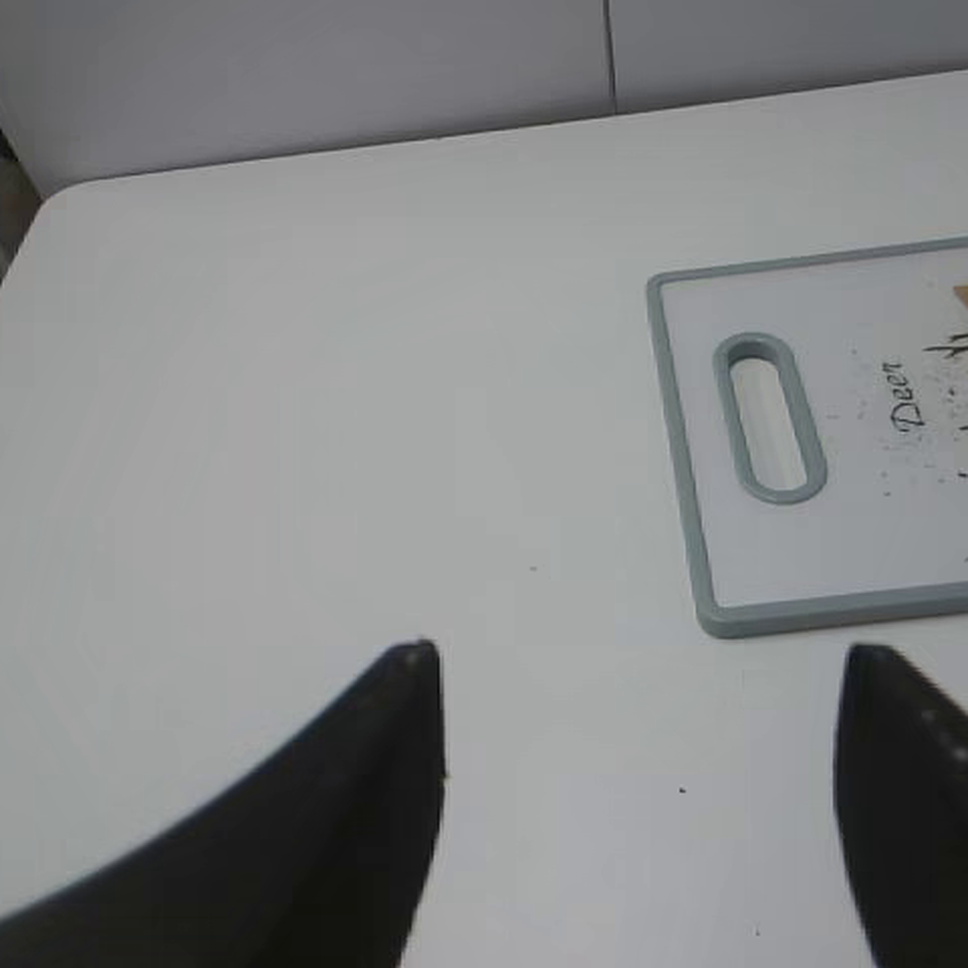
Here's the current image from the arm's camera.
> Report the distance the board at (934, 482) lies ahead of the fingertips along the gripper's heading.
The along-axis distance from the fingertips to the board at (934, 482) works out to 300 millimetres.
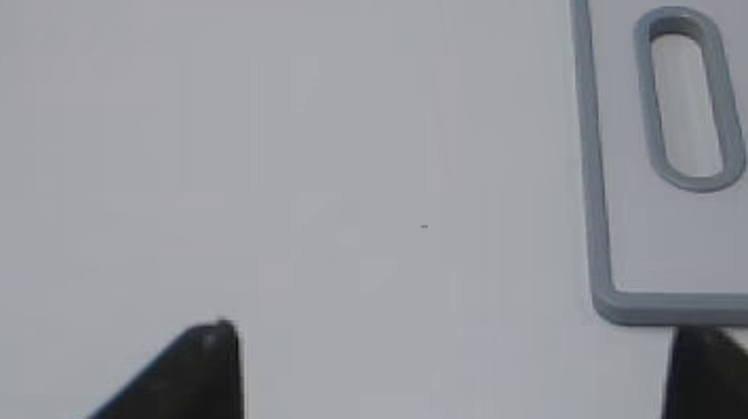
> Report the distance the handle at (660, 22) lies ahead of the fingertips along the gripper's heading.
The along-axis distance from the fingertips to the handle at (660, 22) works out to 377 millimetres.
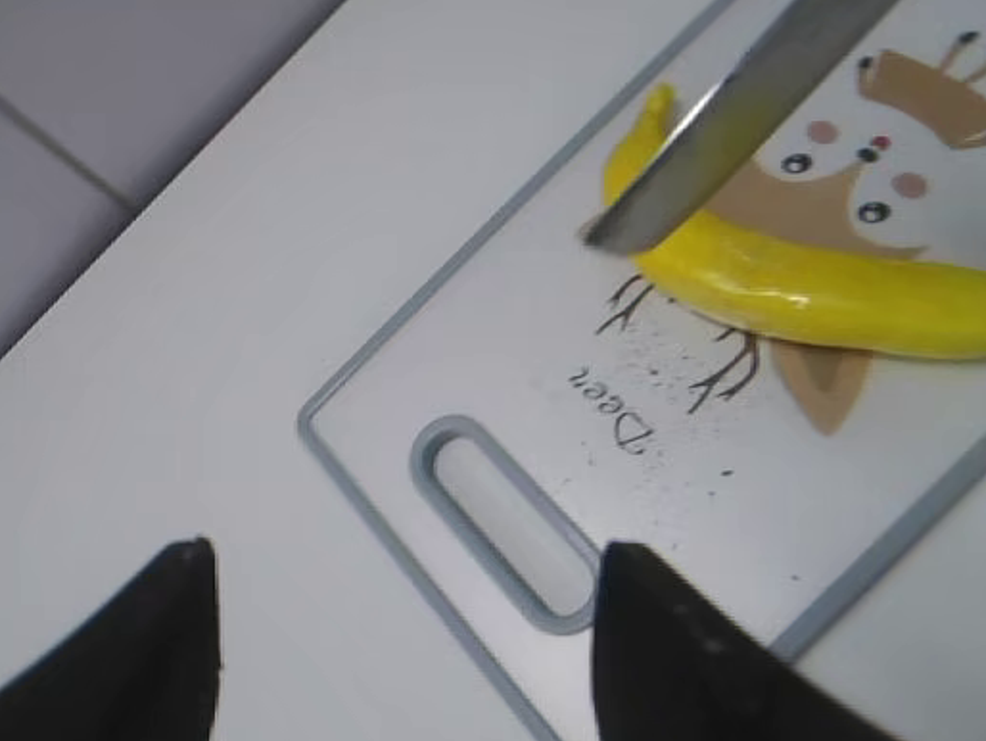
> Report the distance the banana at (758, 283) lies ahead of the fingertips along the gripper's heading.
The along-axis distance from the fingertips to the banana at (758, 283) works out to 253 millimetres.
